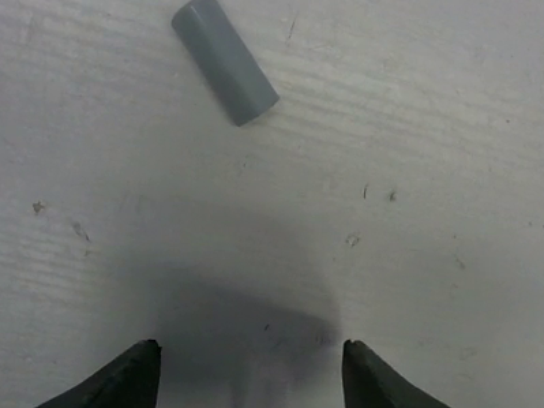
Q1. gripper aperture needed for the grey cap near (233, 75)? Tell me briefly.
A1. 1.2 centimetres

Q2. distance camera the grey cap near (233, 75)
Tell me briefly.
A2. Estimated at 12.9 centimetres.

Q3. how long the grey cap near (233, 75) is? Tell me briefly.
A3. Maybe 3.1 centimetres.

